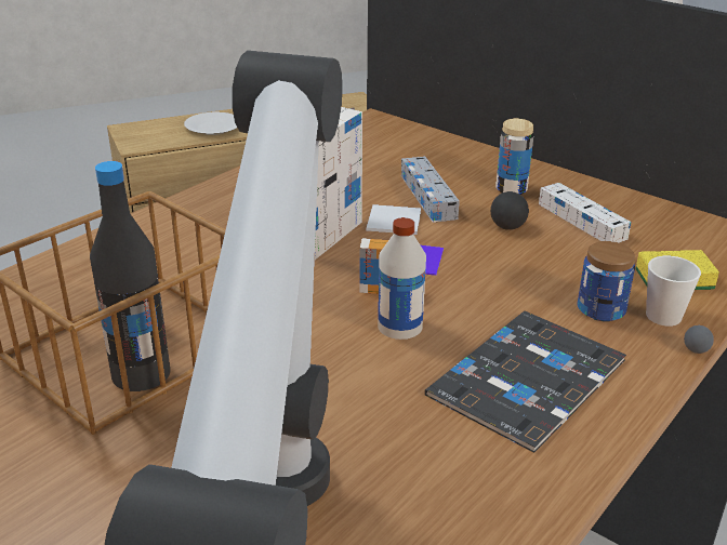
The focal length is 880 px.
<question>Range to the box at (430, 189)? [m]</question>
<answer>Depth: 1.575 m.</answer>
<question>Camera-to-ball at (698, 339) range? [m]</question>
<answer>Approximately 1.203 m.</answer>
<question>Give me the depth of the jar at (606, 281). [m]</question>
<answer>1.250 m.</answer>
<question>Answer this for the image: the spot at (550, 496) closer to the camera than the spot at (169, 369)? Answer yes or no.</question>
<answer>Yes.</answer>
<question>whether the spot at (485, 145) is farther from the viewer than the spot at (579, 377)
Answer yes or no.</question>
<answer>Yes.</answer>
